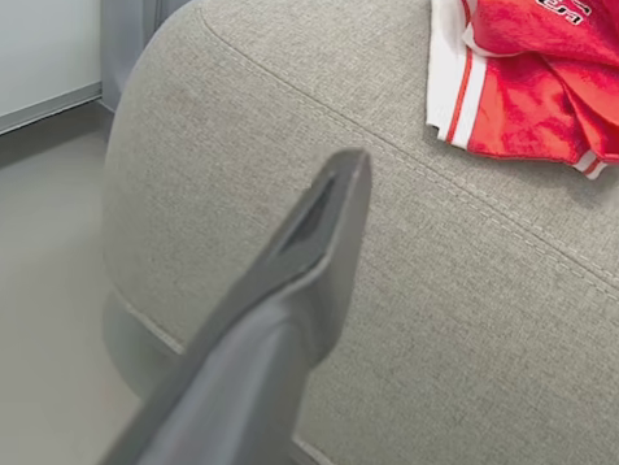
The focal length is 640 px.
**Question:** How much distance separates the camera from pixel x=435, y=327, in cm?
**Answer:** around 31.9 cm

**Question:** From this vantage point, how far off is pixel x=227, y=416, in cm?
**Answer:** around 7.3 cm

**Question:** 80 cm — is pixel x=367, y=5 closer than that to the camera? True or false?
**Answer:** true

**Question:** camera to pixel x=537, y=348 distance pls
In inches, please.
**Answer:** around 11.6 in

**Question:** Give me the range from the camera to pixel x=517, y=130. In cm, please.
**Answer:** around 29.6 cm

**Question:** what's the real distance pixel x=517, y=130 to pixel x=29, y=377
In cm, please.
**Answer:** around 44.3 cm

